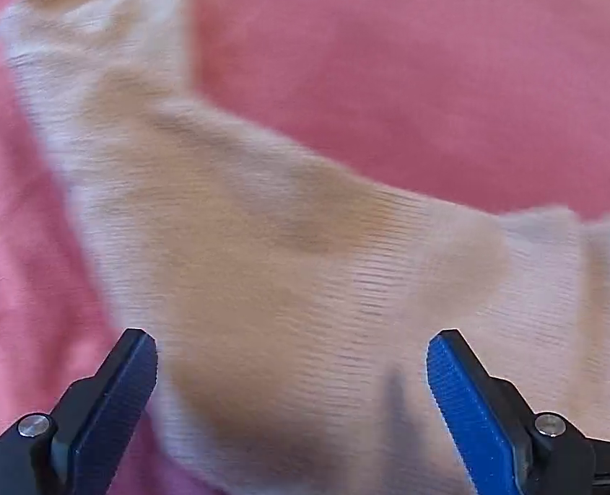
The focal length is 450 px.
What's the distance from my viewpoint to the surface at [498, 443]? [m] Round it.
0.08 meters.

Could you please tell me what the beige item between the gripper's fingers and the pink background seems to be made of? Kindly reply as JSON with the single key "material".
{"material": "knitted fabric"}

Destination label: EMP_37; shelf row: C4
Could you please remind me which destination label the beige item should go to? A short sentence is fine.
The beige item should go to the destination labelled EMP_37.

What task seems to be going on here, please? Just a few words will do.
Possibly picking up or folding clothing.

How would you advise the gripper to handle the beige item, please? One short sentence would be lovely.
Please pinch it gently at an edge and lift slowly so that it doesn't snag or stretch.

